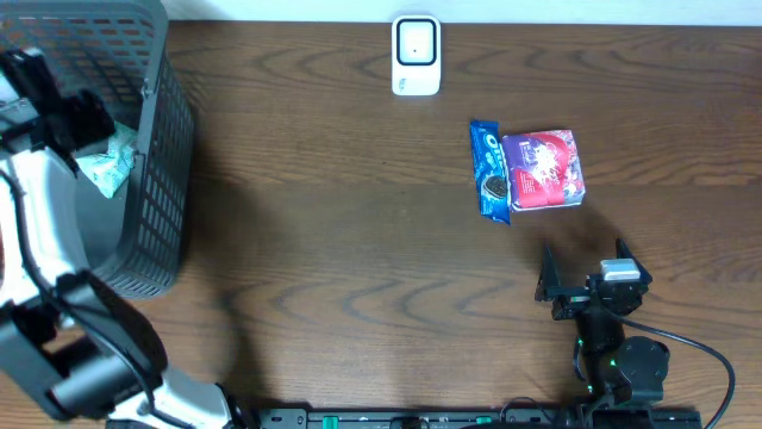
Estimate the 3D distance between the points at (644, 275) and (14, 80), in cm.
77.9
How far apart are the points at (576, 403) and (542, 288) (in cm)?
15.7
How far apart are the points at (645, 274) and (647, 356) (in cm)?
14.1
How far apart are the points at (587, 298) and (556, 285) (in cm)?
4.1
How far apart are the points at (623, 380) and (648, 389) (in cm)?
2.7
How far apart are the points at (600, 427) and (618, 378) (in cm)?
6.9
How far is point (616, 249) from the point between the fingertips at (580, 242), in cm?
5.0
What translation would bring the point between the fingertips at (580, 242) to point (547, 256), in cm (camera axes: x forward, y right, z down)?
-2.2, -5.3, 1.8
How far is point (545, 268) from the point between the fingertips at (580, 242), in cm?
7.7
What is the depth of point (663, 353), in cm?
59.7
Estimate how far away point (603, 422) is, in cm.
63.6
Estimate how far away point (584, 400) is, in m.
0.71
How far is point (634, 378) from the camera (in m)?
0.59
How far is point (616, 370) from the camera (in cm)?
60.3
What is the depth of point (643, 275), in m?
0.70
